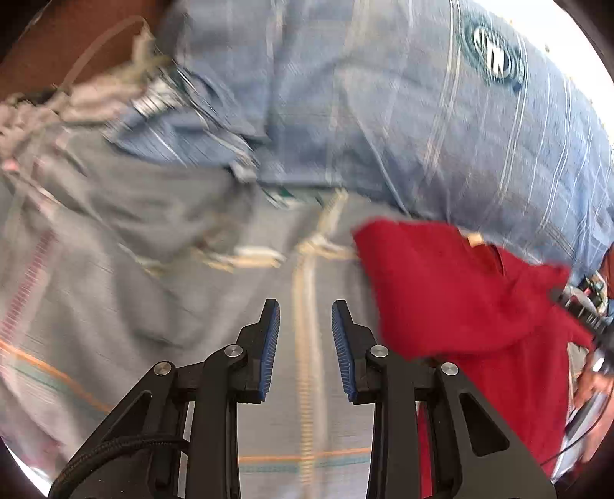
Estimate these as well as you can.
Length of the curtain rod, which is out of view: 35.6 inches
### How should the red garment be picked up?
Pinch a raised fold gently

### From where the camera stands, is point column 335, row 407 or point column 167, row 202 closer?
point column 335, row 407

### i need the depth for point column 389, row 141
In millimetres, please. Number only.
288

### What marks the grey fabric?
It has thin orange and teal lines and a pale yellowish stripe.

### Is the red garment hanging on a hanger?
No, it is lying on the grey fabric.

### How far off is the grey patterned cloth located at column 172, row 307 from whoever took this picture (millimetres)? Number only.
169

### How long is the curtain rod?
35.6 inches

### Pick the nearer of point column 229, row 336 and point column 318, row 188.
point column 229, row 336

